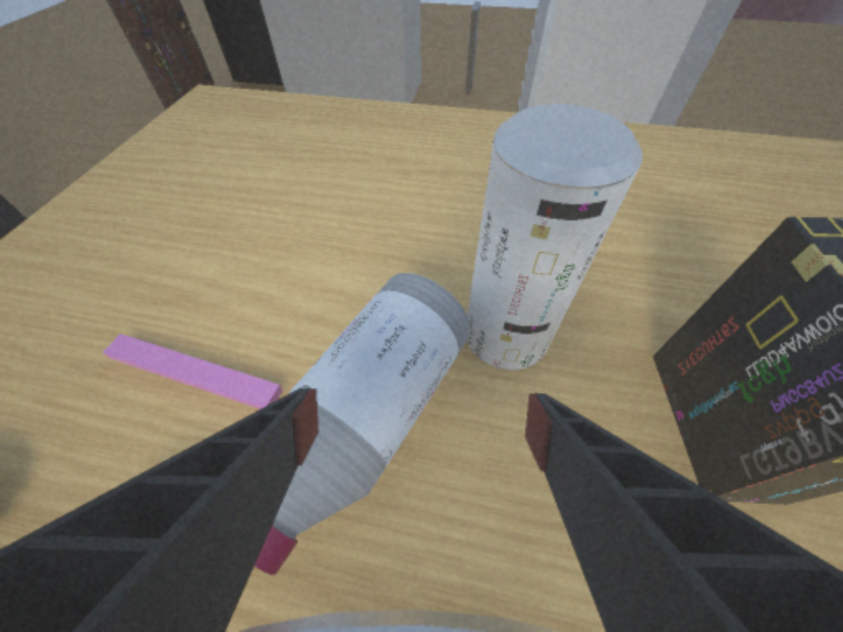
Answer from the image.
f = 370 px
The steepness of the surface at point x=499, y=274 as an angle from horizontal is 90 degrees.
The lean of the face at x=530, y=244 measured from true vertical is 0 degrees.
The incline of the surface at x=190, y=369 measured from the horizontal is 0 degrees.
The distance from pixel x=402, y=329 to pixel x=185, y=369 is 6 in.
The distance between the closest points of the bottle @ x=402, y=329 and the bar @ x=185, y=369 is 1 in.
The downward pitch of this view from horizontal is 54 degrees.
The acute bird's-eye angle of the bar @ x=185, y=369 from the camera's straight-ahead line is 71 degrees.
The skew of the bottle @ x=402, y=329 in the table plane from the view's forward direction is 32 degrees.
